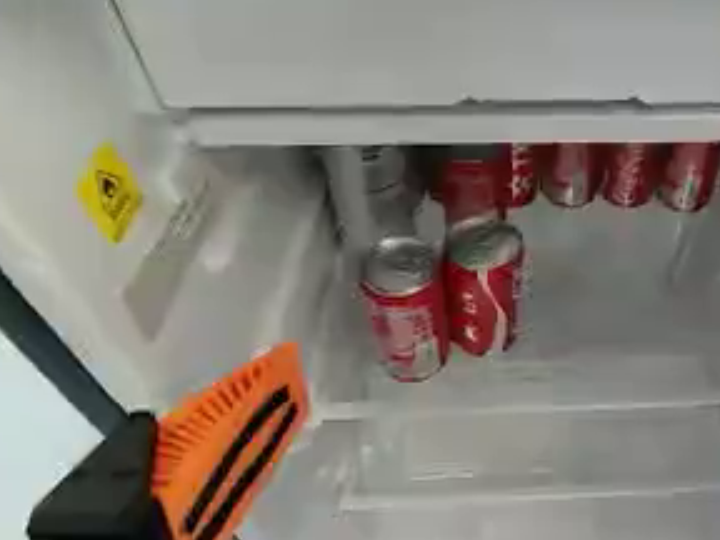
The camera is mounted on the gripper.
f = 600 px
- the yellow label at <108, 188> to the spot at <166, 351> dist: 83 millimetres.
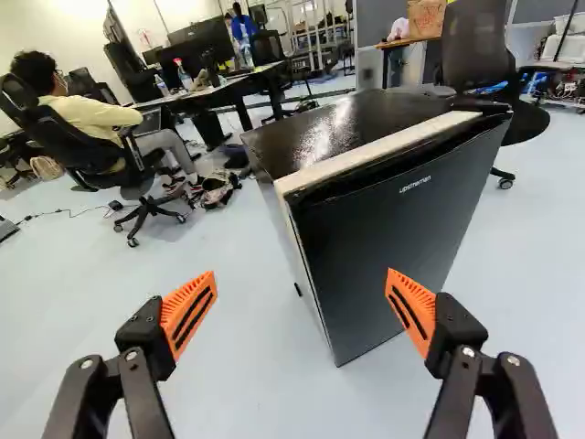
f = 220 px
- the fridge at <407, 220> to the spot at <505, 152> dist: 1925 millimetres.
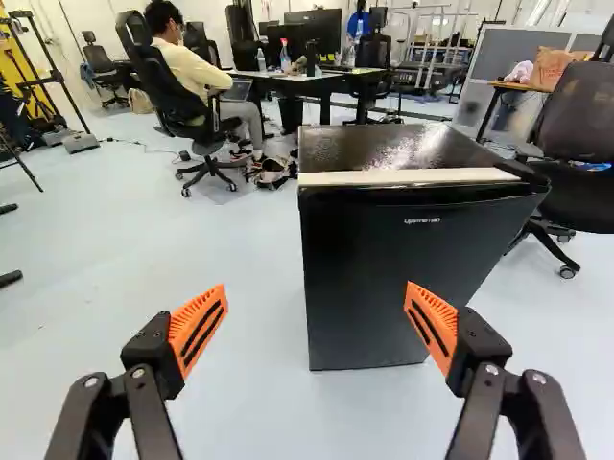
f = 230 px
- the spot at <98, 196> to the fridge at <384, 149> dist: 2585 millimetres.
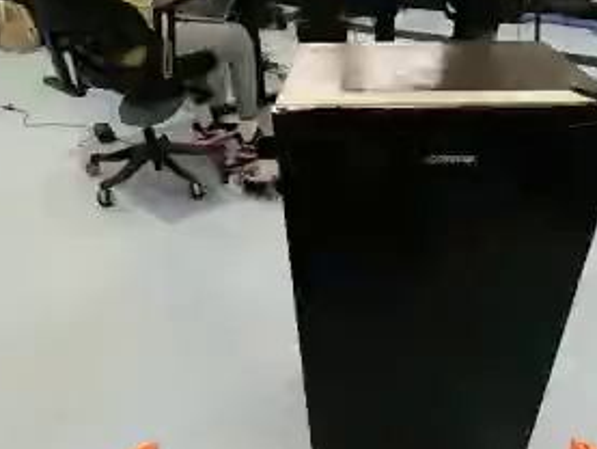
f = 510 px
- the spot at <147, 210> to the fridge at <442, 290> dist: 1848 millimetres.
